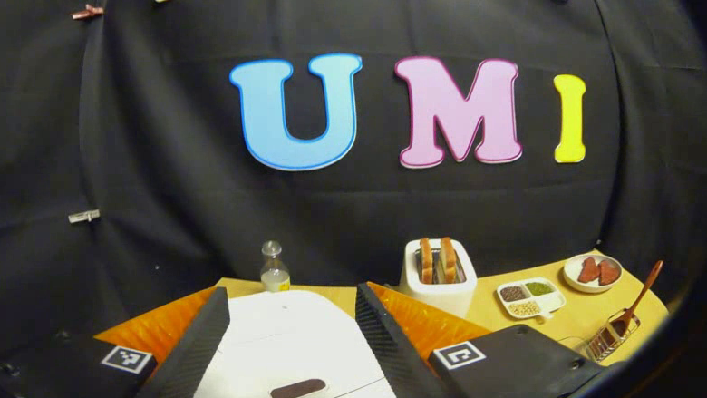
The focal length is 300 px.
Tell me how far into the scene the surface at [82, 37] sits, measured from the camera. In cm, please. Roughly is fine.
44
Please tell me the depth of the surface at [38, 121] as seen from the camera. In cm, please. Roughly is fine.
37
Depth estimate for the surface at [209, 177], please. In cm, please. Roughly is fine.
66
Distance between the surface at [514, 89] and the surface at [187, 42] please
In cm, please. Roughly is fine.
89
Please identify which of the surface at [514, 89] and the surface at [187, 42] is nearest the camera.
surface at [187, 42]
